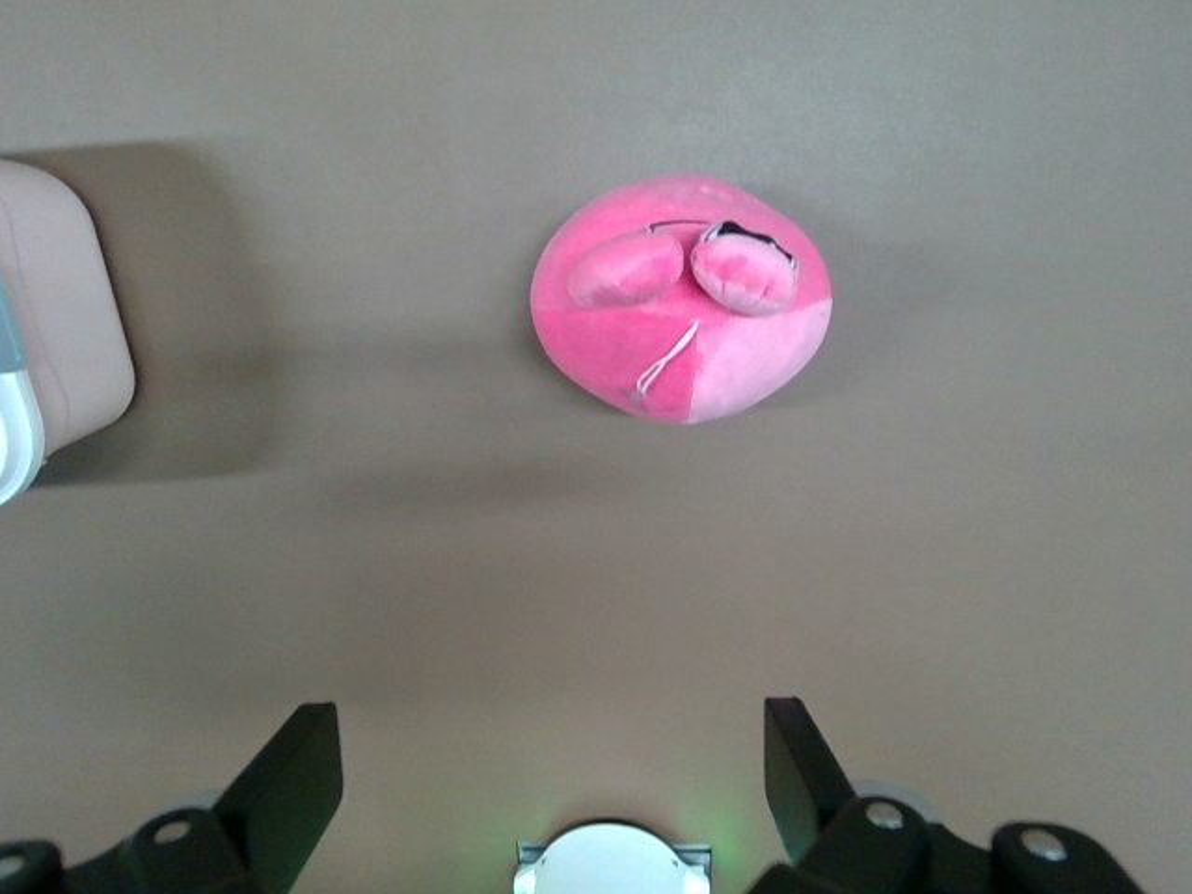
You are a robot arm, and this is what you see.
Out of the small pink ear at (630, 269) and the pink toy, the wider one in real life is the pink toy.
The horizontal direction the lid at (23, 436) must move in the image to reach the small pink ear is right.
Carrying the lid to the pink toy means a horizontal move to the right in the frame.
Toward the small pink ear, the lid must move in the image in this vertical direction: up.
